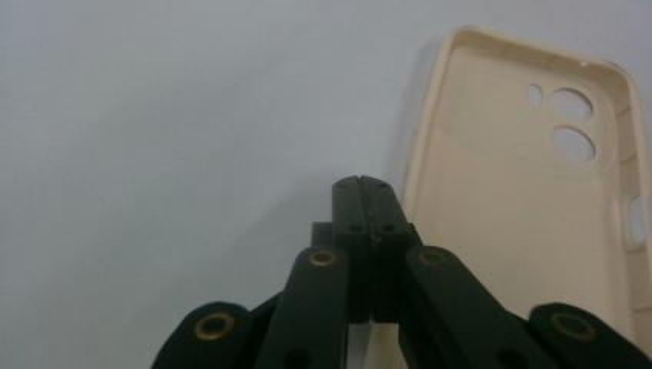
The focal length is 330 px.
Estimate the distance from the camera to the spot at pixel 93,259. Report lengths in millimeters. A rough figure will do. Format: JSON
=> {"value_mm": 105}
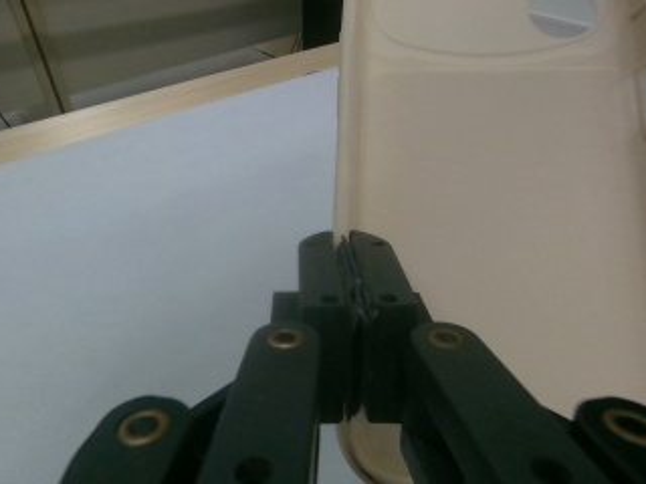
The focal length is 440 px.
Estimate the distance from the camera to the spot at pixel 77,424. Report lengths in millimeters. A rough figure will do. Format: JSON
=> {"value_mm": 175}
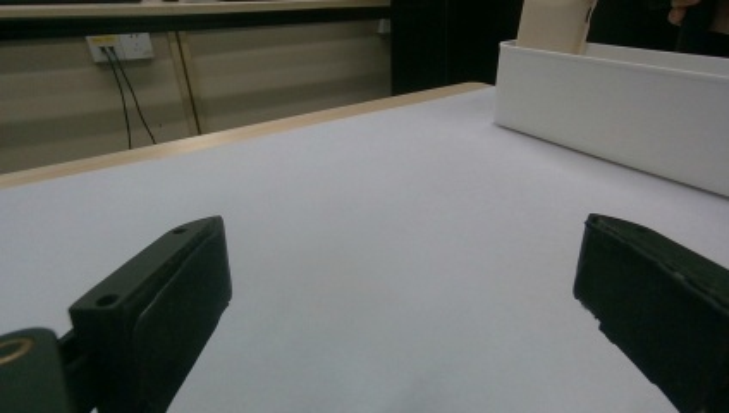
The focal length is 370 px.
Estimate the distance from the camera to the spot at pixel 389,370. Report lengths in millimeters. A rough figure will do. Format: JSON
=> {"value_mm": 179}
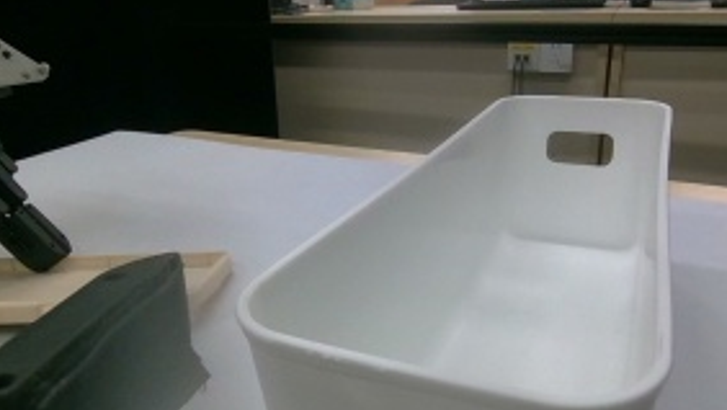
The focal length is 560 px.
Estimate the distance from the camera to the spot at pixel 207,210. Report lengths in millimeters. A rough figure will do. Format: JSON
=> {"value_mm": 468}
